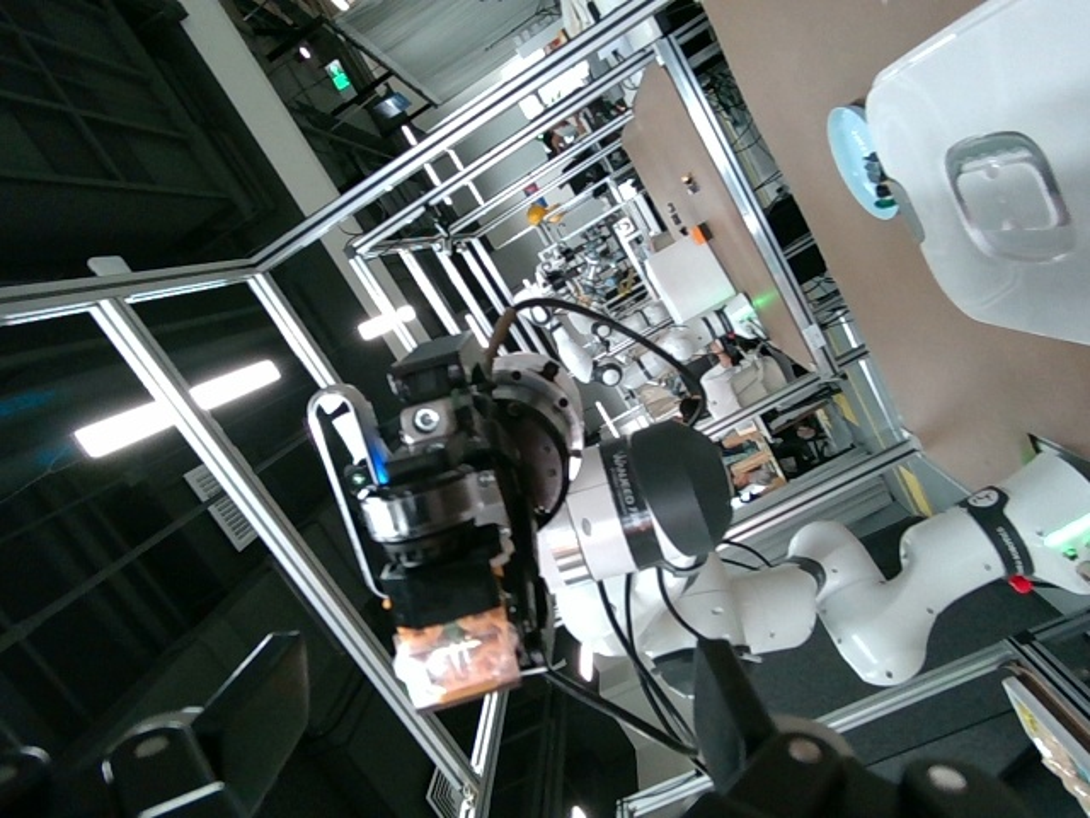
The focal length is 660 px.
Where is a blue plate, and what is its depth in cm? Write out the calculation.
Position in the image: (849, 135)
Endpoints: (838, 107), (877, 216)
Size in the image = sqrt((877 - 838)**2 + (216 - 107)**2) = 116 px
Actual size ~ 17.4 cm
Depth = focal length * actual size / size in the image = 660 * 17.4 / 116 = 99.0 cm
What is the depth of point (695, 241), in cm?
286.3
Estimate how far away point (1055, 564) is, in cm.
86.1
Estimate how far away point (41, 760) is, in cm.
11.0
